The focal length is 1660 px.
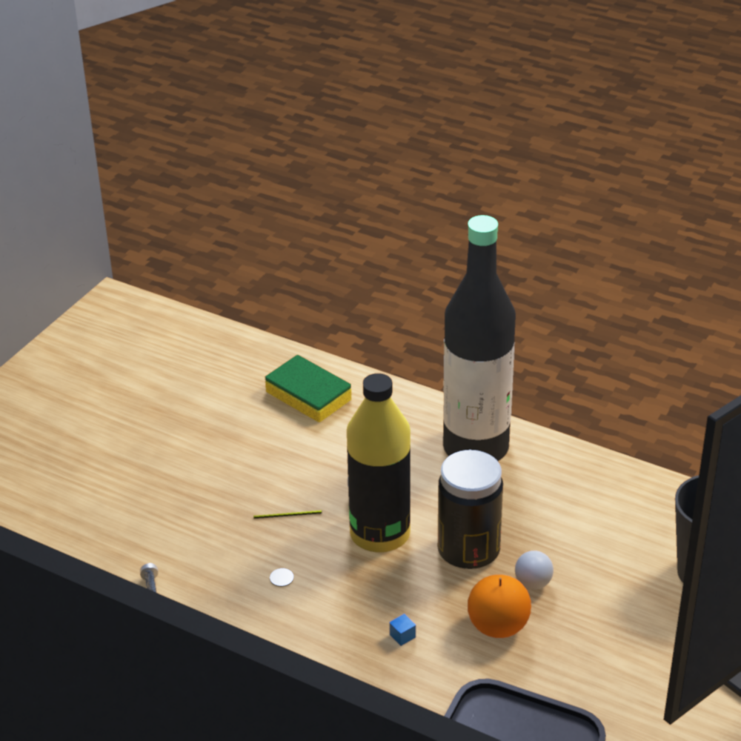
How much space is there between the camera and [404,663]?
64.38 inches

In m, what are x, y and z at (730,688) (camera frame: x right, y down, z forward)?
(0.348, 0.308, 1.600)

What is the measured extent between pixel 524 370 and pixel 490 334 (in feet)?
4.71

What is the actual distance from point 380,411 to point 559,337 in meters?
1.63

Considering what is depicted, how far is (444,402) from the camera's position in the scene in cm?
183.8

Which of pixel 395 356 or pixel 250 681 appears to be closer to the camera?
pixel 250 681

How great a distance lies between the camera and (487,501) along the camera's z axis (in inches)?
65.87

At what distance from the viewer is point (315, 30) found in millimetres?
4278

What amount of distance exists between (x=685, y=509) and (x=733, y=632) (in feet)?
1.03

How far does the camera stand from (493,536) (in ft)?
5.61

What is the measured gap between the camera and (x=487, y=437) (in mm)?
1835

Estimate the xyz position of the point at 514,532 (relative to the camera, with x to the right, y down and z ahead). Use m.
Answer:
(0.155, 0.174, 1.776)

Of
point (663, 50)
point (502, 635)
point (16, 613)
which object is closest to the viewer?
point (16, 613)

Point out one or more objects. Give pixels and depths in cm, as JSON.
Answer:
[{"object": "bolt", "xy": [149, 575], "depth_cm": 171.6}, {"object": "bottle", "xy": [379, 469], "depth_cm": 168.2}]

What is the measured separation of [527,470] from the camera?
1.85 m

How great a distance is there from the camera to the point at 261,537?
69.94 inches

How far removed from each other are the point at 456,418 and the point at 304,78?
2.39 meters
